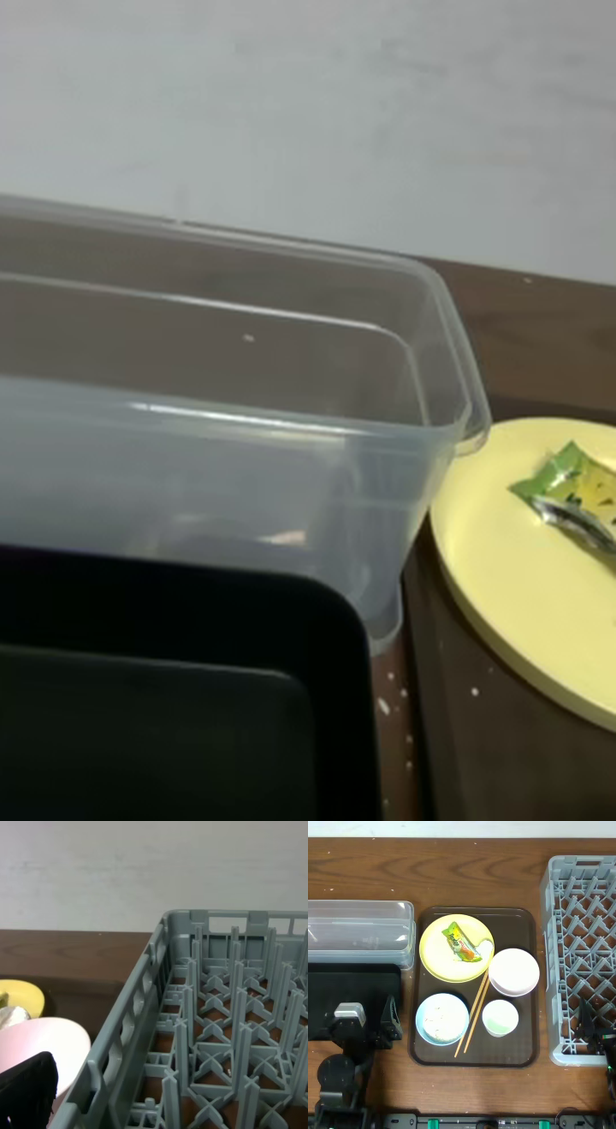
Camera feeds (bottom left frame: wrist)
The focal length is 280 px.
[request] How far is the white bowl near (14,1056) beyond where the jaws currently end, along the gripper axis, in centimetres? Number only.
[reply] 14.8
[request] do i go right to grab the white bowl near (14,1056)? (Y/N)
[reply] N
